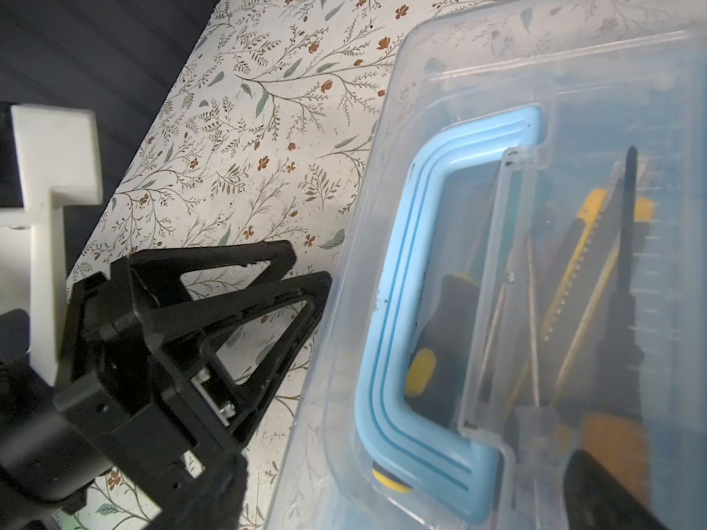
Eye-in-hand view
1. How far off is the blue handle at (399, 336) from the hand's fingertips, in metres?
0.052 metres
